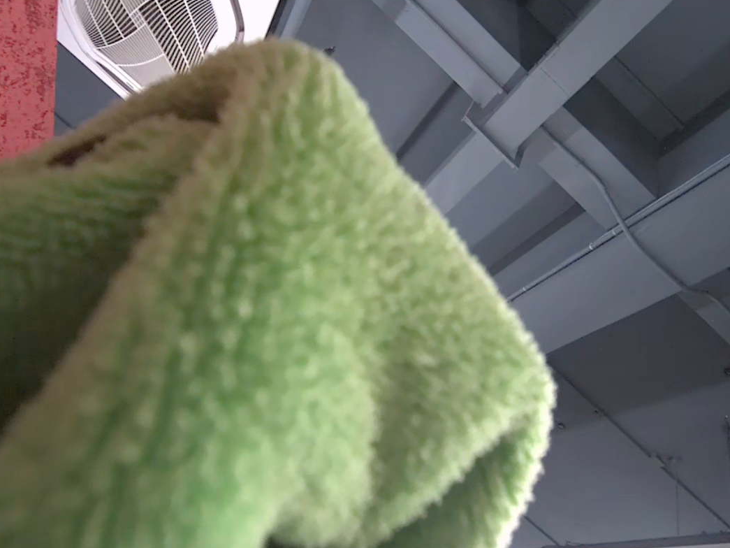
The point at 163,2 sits 1.74 meters from the camera.
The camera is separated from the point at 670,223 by 1.75 meters.
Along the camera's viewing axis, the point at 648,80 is 1.98 meters out.
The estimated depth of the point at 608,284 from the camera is 2.01 meters.
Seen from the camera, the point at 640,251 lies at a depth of 1.85 meters.
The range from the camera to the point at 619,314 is 2.07 meters.
